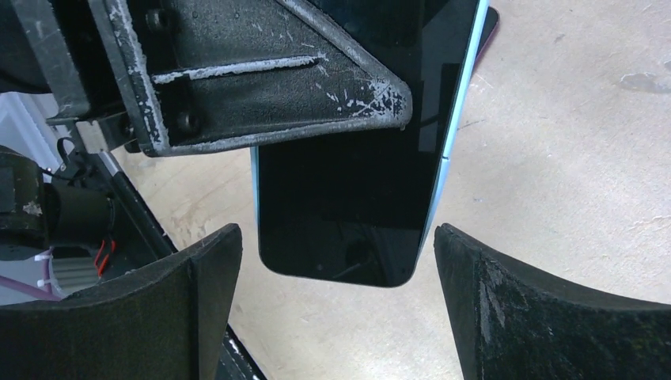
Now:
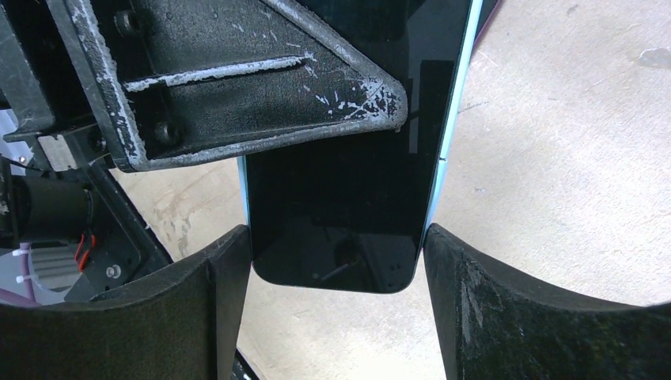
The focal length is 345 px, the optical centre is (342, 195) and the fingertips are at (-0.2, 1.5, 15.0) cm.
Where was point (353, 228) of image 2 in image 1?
[364, 224]
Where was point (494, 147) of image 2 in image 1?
[490, 161]
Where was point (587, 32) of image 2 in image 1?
[573, 58]
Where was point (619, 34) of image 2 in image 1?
[601, 60]
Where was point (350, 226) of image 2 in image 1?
[358, 221]
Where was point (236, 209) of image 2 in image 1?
[250, 216]
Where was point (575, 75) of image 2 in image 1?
[563, 96]
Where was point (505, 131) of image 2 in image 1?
[500, 146]
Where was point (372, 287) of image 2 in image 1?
[381, 280]
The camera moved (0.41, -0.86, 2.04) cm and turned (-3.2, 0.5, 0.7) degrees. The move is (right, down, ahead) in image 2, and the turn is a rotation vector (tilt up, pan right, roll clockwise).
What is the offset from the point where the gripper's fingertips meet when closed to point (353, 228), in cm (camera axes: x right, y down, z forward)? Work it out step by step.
Match in image 1: (364, 224)
Lens distortion: small
With the camera's turn undone = (364, 224) rotated by (3.2, -0.5, -0.7) degrees = (361, 204)
Parallax in y = 204 - 228 = -24 px
Pixels from centre = 204 - 195 = 9 px
Depth = (focal length * move down - pixels from centre * move ahead) / parallax = (345 * (-0.86) - 9 * 2.04) / (-24) = (-296.7 - 18.36) / (-24) = -315.06 / (-24) = 13.1 cm
Right of the camera = (x - centre x) * depth / focal length = (353 - 342) * 13.1 / 345 = 0.4 cm
Down from the camera = (y - centre y) * depth / focal length = (228 - 195) * 13.1 / 345 = 1.3 cm
From the fingertips = (right, down, depth) - fingertips = (0.4, 1.3, 13.1) - (-0.2, 1.5, 15.0) = (0.6, -0.2, -1.9) cm
Between the fingers? maybe
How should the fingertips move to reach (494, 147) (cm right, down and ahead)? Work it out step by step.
Match in image 1: (490, 161)
Lens distortion: small
With the camera's turn undone = (490, 161) rotated by (3.2, -0.5, -0.7) degrees = (487, 140)
Parallax in x = 487 - 494 = -7 px, too small to triangulate
Depth by eye: about 24.0 cm
Right of the camera = (x - centre x) * depth / focal length = (494 - 342) * 24.0 / 345 = 10.6 cm
Down from the camera = (y - centre y) * depth / focal length = (147 - 195) * 24.0 / 345 = -3.3 cm
From the fingertips = (right, down, depth) - fingertips = (10.6, -3.3, 24.0) - (-0.2, 1.5, 15.0) = (10.8, -4.8, 9.0) cm
Between the fingers? no
